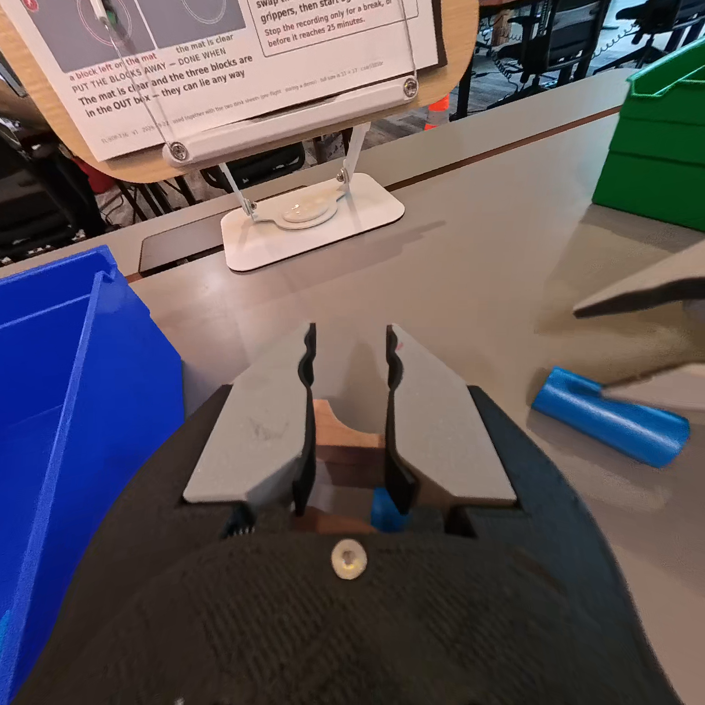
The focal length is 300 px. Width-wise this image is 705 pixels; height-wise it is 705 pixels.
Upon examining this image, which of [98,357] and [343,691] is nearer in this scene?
[343,691]

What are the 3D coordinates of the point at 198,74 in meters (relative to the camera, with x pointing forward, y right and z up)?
(0.214, -0.112, 0.201)

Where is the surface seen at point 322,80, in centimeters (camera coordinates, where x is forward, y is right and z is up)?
(23.3, -2.3, 21.4)

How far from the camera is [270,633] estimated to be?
0.137ft

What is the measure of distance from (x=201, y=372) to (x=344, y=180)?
0.317 m

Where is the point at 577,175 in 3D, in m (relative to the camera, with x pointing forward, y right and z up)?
(0.358, 0.272, 0.214)

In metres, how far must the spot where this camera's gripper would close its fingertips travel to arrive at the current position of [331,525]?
0.112

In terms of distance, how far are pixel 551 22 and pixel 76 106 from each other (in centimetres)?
302.2

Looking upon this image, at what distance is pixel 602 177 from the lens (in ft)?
0.967

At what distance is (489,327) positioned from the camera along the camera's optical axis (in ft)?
0.770

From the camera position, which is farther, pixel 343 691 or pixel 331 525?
pixel 331 525

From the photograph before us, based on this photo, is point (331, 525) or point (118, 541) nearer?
point (118, 541)

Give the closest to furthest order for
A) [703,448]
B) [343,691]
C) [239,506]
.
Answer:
[343,691], [239,506], [703,448]

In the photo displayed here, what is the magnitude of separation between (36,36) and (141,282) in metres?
0.214

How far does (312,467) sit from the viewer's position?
80 mm

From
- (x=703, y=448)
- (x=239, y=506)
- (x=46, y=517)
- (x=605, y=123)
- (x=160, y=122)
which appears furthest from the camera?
(x=605, y=123)

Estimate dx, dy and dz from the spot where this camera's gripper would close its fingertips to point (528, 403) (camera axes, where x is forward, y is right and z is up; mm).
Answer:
(39, 114, -47)

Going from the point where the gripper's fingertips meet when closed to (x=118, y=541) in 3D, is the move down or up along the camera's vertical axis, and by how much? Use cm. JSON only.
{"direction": "down", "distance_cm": 5.0}

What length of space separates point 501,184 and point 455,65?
155 millimetres

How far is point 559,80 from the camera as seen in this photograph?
103.28 inches

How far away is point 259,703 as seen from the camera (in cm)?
3.7

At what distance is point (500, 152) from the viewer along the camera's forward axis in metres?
0.431

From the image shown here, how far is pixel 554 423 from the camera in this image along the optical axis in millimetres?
181

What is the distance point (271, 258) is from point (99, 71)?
18.0cm

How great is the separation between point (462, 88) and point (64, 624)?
10.849 feet

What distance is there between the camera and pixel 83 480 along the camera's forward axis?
0.105 metres

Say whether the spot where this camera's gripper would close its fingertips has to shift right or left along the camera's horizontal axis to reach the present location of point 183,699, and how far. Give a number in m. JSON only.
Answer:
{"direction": "left", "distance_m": 0.021}
